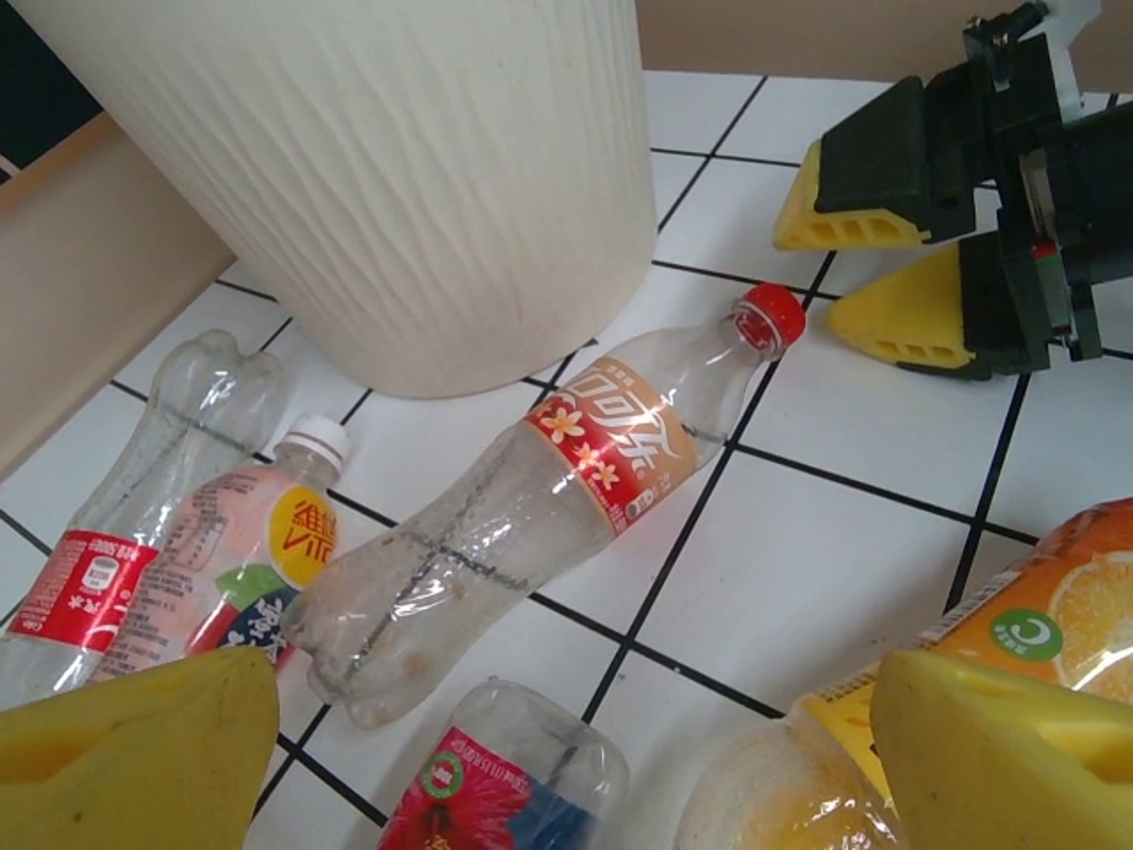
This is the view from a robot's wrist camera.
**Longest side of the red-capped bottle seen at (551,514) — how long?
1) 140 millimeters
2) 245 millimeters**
2)

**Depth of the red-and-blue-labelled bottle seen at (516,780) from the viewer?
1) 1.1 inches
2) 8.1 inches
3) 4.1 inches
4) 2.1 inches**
2)

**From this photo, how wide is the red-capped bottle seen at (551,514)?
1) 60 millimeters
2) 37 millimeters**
1)

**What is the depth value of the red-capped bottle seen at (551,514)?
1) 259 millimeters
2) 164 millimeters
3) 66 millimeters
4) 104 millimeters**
1)

